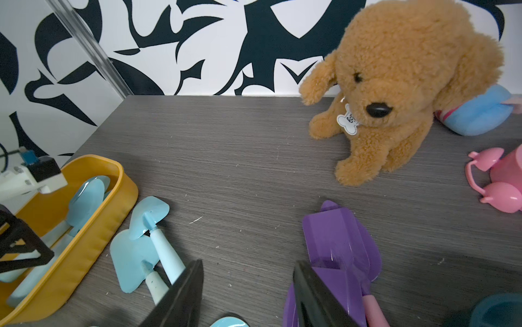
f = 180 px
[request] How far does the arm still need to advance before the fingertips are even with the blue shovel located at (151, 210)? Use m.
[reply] 0.184 m
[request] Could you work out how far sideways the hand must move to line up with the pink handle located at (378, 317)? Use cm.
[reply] 13.4 cm to the right
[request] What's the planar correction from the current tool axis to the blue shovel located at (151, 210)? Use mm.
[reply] 173 mm to the left, 117 mm down
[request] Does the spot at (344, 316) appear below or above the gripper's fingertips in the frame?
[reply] below
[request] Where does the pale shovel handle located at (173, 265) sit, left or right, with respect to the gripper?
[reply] left
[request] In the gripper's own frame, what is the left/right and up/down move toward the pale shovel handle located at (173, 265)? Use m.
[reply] 0.112 m to the left, 0.145 m down
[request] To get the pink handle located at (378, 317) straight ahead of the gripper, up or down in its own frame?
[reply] down
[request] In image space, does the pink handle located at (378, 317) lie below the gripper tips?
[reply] yes
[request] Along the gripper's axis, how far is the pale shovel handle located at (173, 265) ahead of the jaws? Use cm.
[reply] 10.9 cm
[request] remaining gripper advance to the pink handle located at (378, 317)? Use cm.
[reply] 4.5 cm
